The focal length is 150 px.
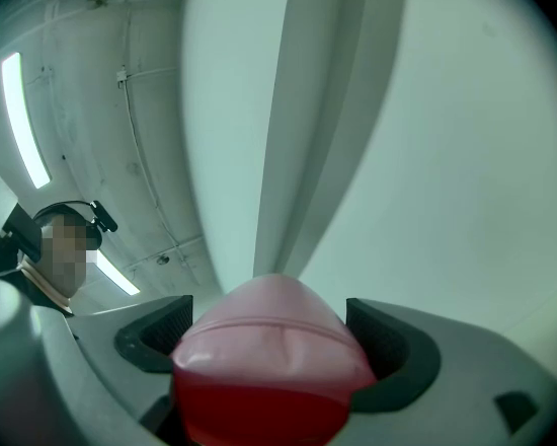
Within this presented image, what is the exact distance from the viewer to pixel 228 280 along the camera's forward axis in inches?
59.32

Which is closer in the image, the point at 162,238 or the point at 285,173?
the point at 285,173

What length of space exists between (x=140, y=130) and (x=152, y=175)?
50.6 centimetres

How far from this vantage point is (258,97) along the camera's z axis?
0.276 meters

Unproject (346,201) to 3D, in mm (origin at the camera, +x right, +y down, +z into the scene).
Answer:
(176, -56, 379)

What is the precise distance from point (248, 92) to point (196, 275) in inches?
129.05

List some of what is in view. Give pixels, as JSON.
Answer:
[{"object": "bottle", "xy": [267, 378]}]

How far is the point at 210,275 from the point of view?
3115mm

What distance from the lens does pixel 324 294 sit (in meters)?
0.572

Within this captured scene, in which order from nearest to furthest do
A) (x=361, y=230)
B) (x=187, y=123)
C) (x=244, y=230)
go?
(x=361, y=230) < (x=244, y=230) < (x=187, y=123)

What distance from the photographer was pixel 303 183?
48.0 cm

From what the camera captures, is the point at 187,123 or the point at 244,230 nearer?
the point at 244,230

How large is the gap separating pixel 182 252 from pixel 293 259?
2274mm

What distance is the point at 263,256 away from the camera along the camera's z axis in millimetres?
649

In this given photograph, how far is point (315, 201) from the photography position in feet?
1.529

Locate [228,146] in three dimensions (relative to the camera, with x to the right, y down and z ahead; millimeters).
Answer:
(-165, -257, 470)

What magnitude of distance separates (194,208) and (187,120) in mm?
1213

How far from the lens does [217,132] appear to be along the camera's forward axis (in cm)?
51.1
